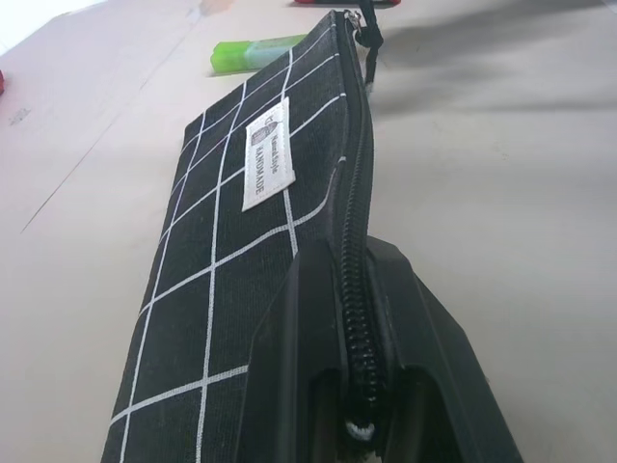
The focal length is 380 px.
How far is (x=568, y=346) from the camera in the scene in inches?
4.40

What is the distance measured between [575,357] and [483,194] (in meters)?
0.071

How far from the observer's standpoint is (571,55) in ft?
0.657

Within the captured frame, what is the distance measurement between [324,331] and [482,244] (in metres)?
0.103

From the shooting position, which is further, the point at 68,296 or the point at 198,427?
the point at 68,296

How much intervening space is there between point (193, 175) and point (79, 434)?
0.124 meters

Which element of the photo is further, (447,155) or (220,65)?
(220,65)

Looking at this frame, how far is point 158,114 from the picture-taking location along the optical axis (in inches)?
11.66

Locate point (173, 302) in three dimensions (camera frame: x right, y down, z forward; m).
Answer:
(-0.052, 0.028, 0.145)

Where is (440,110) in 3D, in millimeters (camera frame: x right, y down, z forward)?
(69, -62, 201)

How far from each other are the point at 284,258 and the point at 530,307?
81mm

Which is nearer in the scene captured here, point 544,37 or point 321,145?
point 321,145

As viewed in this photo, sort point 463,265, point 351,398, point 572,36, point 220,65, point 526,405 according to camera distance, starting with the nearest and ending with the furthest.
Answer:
point 351,398
point 526,405
point 463,265
point 572,36
point 220,65

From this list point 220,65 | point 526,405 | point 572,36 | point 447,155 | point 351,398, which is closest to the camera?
point 351,398

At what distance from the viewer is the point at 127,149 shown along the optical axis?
0.892ft

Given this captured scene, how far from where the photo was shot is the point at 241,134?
0.600 feet

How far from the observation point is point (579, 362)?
10.8 centimetres

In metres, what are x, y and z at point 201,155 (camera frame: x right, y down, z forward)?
(-0.058, -0.039, 0.205)

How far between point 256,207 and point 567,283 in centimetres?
10.8

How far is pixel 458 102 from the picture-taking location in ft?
0.659

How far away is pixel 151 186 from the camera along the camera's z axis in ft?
0.766

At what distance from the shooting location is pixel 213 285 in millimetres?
132

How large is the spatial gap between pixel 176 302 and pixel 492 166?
14.3 centimetres
